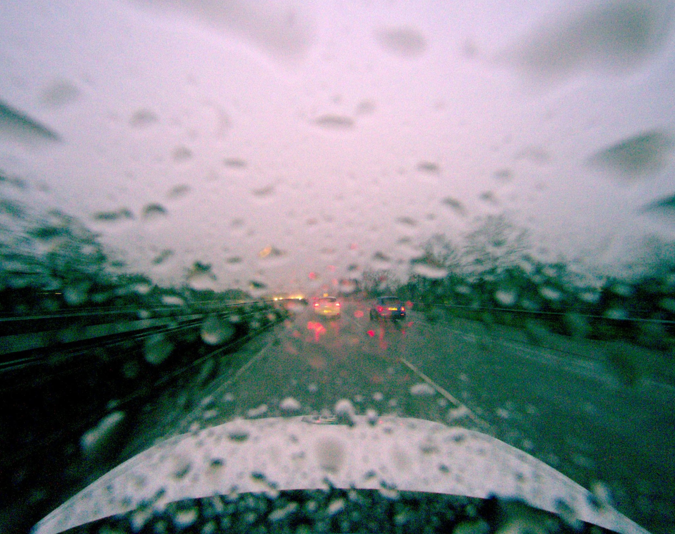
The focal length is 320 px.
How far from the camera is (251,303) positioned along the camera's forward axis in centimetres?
1726

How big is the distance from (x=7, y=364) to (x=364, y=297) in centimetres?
1477

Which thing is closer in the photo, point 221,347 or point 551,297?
point 221,347

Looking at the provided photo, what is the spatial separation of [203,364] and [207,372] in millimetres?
703

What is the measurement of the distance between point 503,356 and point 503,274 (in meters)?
20.2

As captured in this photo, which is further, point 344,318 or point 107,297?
point 107,297

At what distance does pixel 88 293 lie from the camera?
87.7ft

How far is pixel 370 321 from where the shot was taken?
1706 centimetres

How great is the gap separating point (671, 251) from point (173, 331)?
122ft

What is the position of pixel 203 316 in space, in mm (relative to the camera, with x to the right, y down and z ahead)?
(-4271, 1569, 9883)

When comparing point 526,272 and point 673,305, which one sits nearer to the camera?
point 526,272

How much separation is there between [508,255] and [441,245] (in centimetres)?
1039

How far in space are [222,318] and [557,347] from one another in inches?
417

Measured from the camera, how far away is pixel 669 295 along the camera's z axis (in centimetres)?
2724

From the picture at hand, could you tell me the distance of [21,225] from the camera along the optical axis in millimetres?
23871

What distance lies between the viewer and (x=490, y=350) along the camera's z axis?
8.84 m

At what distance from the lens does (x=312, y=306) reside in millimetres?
19531

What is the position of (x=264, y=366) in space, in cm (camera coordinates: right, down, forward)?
(-161, 215, 680)

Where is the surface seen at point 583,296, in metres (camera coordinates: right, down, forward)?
(25.99, 3.17, 35.21)

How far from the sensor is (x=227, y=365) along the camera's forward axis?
6.93 meters

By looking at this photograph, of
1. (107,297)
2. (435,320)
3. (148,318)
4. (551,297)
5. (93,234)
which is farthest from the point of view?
(551,297)

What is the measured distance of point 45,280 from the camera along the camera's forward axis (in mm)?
22832

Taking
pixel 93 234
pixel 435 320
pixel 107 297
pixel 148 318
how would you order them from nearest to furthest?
pixel 148 318 < pixel 435 320 < pixel 93 234 < pixel 107 297
